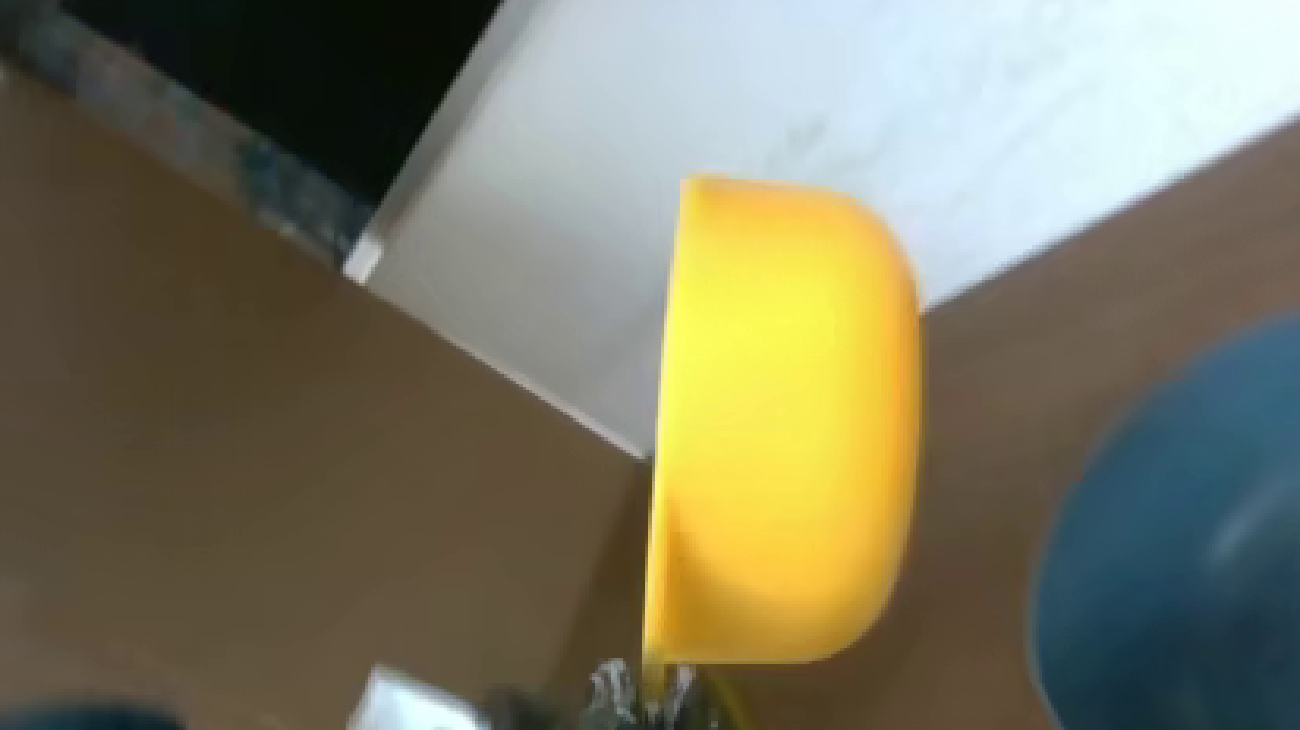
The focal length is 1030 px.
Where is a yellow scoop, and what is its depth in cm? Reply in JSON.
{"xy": [788, 372], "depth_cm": 9.4}
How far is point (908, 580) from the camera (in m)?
0.60
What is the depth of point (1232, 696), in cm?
34.1
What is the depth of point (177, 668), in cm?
85.2
